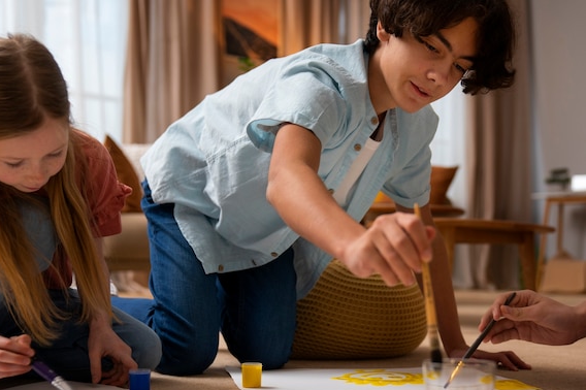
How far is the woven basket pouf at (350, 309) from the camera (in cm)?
182.1
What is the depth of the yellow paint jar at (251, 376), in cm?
135.5
